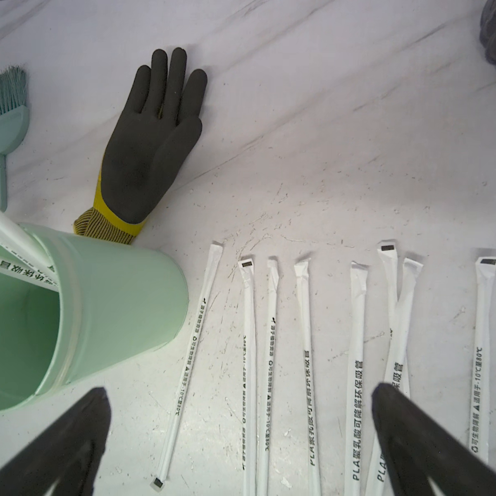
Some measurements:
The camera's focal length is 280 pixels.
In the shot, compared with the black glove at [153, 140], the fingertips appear lower.
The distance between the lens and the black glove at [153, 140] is 12in.
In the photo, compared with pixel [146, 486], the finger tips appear higher.
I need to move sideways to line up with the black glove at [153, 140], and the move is 4in to the left.
